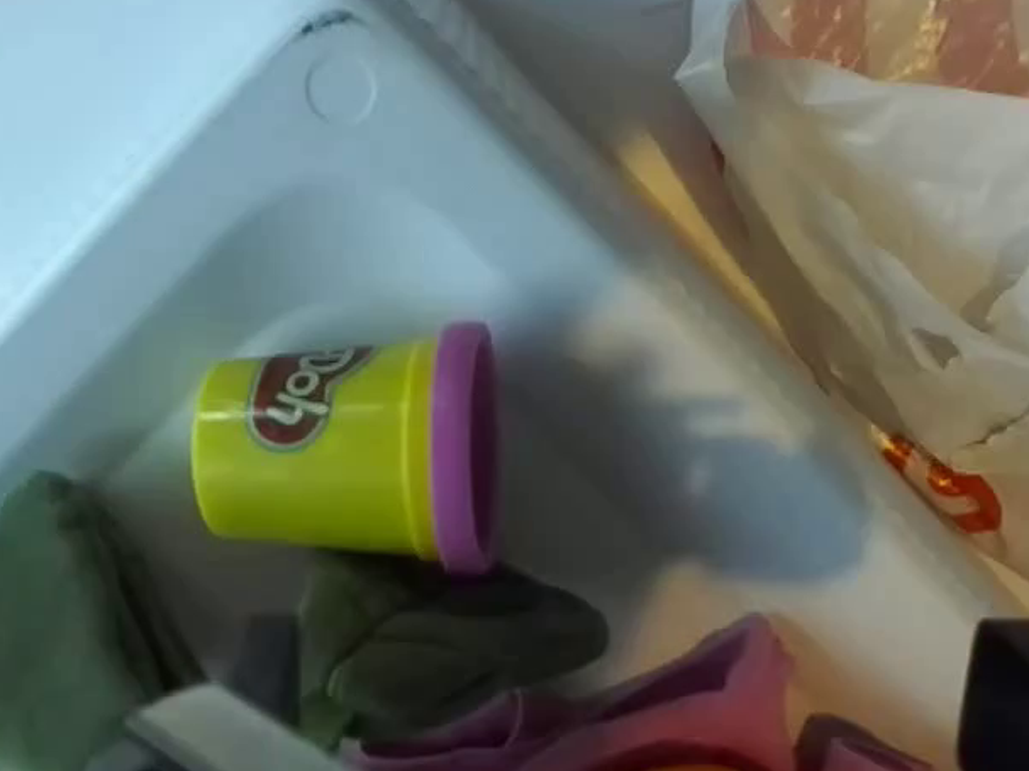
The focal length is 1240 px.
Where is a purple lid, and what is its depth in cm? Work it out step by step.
Location: (468, 449)
Edge pixels: (463, 322), (463, 573)
Apparent size = 573 - 322 = 251 px
Real size ≈ 4.9 cm
Distance = focal length * real size / apparent size = 1240 * 4.9 / 251 = 24.2 cm
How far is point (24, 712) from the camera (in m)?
0.239
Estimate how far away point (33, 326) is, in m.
0.258
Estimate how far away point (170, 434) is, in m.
0.273
